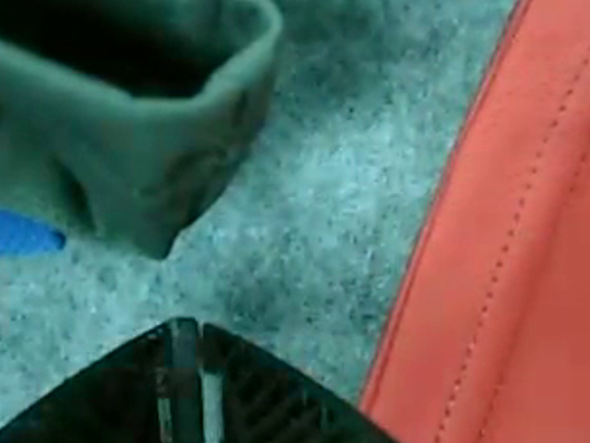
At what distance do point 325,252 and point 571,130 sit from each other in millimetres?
43

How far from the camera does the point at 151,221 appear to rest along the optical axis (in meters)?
0.10

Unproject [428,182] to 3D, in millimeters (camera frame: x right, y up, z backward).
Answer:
(21, 6, -144)

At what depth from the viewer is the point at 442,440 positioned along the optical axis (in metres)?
0.14

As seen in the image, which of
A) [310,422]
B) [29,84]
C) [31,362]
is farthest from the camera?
[31,362]

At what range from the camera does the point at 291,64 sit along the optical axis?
141 millimetres

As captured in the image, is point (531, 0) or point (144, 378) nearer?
point (144, 378)

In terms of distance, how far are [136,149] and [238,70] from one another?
1.3cm

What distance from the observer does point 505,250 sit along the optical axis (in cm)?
14.1

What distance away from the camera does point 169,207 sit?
0.330 feet

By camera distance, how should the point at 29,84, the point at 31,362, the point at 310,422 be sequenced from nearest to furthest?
the point at 29,84 < the point at 310,422 < the point at 31,362

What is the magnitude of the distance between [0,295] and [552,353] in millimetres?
88

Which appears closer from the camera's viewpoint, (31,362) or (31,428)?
(31,428)

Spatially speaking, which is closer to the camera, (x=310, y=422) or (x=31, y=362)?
(x=310, y=422)

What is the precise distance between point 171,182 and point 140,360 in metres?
0.03

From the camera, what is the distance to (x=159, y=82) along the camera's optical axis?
0.11 meters

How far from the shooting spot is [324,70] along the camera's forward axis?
5.57 inches

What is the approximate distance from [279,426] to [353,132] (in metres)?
0.06

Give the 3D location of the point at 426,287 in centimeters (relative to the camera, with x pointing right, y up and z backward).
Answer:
(2.1, -1.0, -14.0)

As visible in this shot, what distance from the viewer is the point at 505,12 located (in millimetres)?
144

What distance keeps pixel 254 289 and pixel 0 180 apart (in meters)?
0.04

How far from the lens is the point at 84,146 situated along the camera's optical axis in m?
0.09

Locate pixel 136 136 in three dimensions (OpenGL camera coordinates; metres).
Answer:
(-0.016, 0.008, -0.086)
